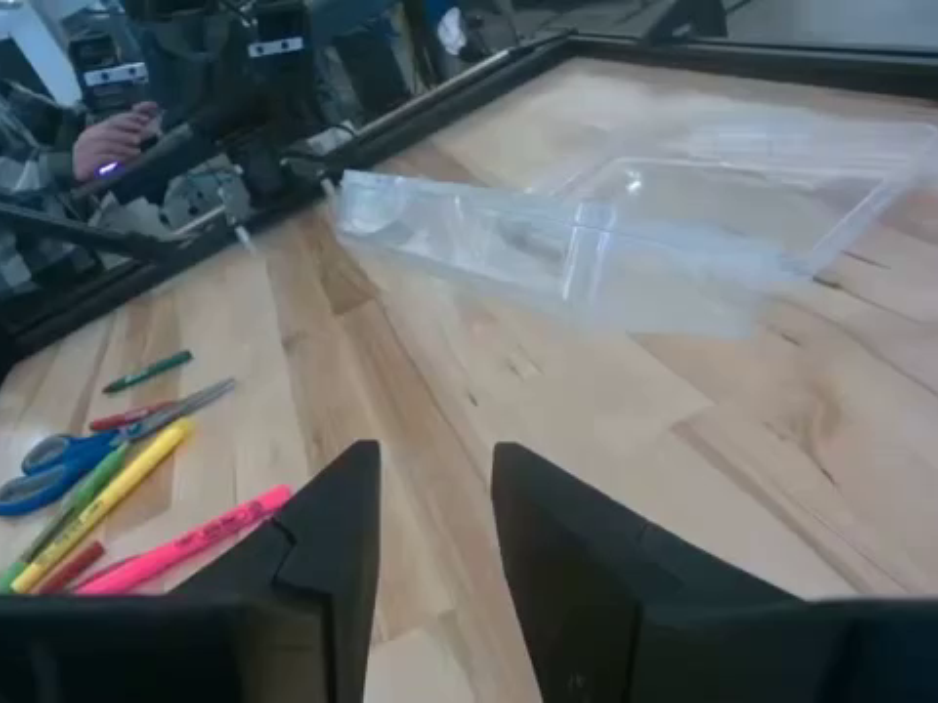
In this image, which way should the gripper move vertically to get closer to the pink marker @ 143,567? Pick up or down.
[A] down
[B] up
[A]
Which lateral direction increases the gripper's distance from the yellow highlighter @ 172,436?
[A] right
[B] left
[A]
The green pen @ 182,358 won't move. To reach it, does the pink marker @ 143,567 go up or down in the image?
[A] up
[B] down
[A]
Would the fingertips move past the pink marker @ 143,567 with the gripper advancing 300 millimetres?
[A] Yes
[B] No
[A]
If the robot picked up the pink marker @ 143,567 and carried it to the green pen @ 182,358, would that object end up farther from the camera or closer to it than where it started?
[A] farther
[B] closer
[A]
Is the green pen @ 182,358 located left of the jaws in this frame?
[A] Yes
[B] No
[A]
